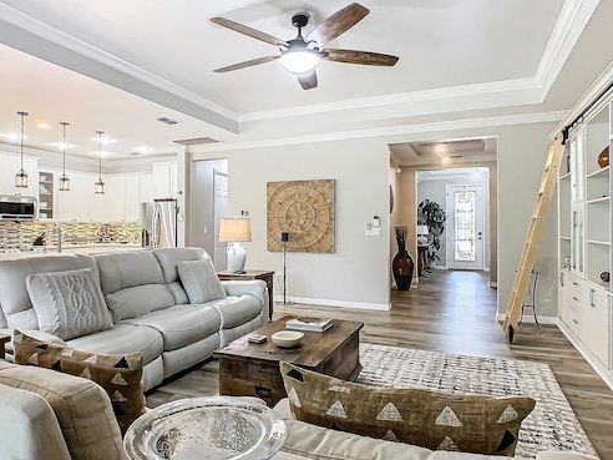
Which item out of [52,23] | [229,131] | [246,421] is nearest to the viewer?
[246,421]

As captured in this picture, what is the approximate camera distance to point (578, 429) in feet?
8.79

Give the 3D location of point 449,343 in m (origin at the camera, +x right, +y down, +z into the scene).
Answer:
(1.44, 1.16, 4.50)

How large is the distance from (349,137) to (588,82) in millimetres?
2975

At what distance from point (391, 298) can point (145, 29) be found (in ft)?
17.9

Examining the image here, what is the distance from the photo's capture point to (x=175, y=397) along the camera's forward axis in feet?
9.71

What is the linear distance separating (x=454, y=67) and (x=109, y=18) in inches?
130

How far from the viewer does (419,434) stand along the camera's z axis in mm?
999

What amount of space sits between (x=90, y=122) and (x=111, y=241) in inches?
161

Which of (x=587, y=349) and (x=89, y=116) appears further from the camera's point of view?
(x=89, y=116)

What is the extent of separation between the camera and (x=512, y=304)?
15.3 feet

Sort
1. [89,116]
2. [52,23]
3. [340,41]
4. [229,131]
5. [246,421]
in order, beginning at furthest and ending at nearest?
[229,131]
[89,116]
[340,41]
[52,23]
[246,421]

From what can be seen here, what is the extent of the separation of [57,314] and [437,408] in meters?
2.57

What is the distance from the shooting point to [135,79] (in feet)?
14.2

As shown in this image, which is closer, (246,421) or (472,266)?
(246,421)

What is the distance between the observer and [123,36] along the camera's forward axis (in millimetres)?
3586

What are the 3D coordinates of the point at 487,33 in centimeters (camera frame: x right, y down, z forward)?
(152, -166, 375)

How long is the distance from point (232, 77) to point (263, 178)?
95.9 inches

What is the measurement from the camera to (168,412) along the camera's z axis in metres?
0.83

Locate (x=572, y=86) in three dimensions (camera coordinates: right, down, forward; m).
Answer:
(2.53, -1.37, 4.32)

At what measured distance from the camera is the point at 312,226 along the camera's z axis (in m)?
6.63

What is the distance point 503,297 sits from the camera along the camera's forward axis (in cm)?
567
